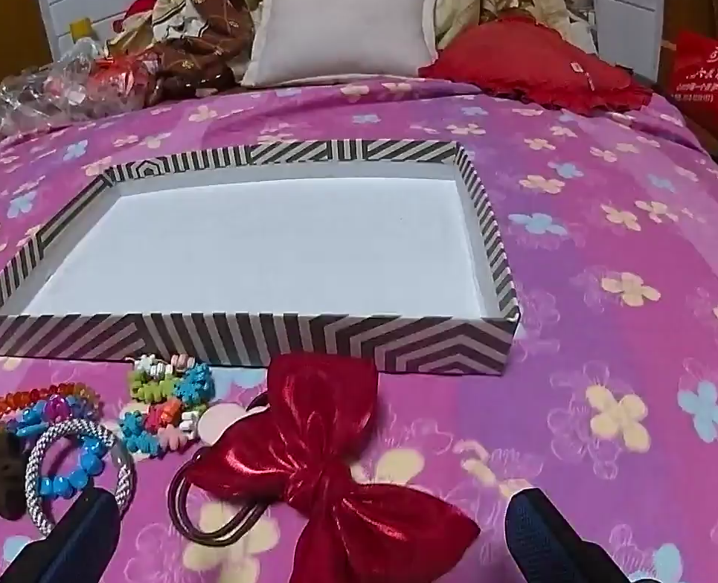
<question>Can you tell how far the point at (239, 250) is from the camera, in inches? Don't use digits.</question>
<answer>twelve inches</answer>
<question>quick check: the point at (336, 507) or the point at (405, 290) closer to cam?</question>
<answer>the point at (336, 507)</answer>
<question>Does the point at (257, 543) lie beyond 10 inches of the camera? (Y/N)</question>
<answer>N</answer>
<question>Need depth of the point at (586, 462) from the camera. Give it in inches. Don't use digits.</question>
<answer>seven inches</answer>
